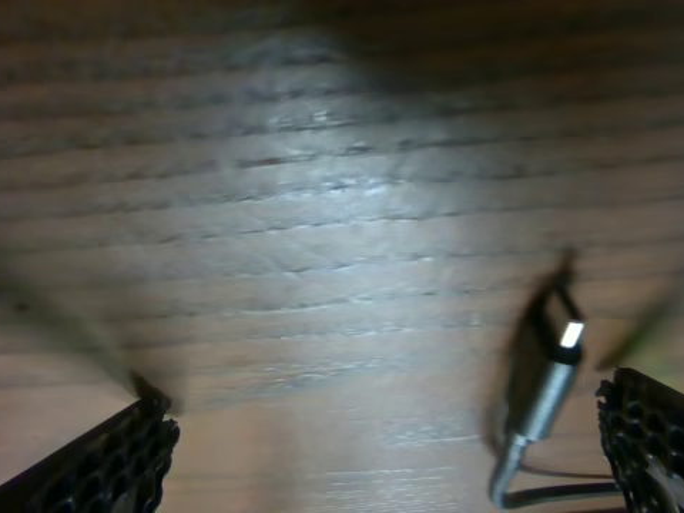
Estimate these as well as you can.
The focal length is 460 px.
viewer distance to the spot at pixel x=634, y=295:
7.2 centimeters.
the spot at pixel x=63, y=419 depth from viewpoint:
10.0 centimeters.
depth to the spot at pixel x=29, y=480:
6.7 centimeters.
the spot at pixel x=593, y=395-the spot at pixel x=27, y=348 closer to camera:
The spot at pixel x=27, y=348.
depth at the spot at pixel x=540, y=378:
7.4 centimeters.
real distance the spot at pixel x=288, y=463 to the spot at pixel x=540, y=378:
8.4 centimeters.
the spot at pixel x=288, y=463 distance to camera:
13.2 centimeters.
